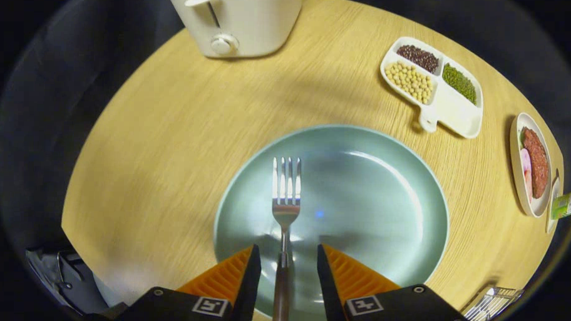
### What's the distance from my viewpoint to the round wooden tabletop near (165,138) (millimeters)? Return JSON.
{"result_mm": 218}

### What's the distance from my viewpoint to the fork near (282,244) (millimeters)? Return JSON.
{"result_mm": 155}

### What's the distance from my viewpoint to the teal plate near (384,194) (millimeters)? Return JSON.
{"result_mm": 171}

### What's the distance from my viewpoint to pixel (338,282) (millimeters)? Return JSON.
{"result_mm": 89}

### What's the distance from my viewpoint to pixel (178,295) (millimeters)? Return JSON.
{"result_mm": 63}

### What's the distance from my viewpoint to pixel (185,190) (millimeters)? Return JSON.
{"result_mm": 196}

